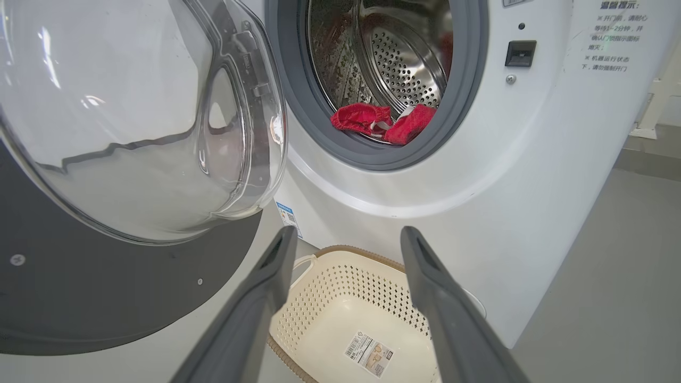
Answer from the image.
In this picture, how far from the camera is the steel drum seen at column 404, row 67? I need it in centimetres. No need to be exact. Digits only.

63

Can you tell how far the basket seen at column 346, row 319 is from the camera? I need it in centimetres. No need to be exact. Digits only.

53

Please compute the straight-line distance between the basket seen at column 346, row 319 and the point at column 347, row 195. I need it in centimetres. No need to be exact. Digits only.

26

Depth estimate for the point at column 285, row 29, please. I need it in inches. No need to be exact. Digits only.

16

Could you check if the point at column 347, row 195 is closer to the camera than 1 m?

Yep.

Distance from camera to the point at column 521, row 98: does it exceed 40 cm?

Nope.

